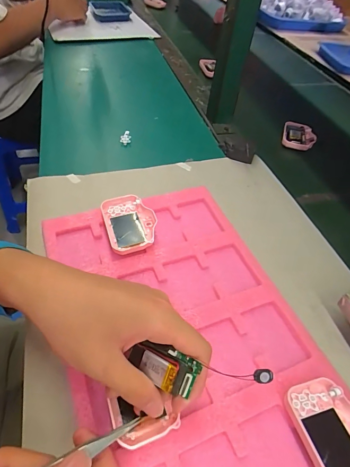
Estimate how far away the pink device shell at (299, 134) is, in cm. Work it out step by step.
Endpoints: (282, 133), (316, 141)
True size ≈ 6.9 cm
Size in pixels = sqrt((316 - 282)^2 + (141 - 133)^2) = 35 px
Focal length ≈ 300 px
Distance from the camera = focal length * true size / size in pixels = 300 * 6.9 / 35 = 59.1 cm
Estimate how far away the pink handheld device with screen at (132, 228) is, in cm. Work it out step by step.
Endpoints: (123, 196), (138, 251)
True size ≈ 7.1 cm
Size in pixels = sqrt((138 - 123)^2 + (251 - 196)^2) = 57 px
Distance from the camera = focal length * true size / size in pixels = 300 * 7.1 / 57 = 37.4 cm
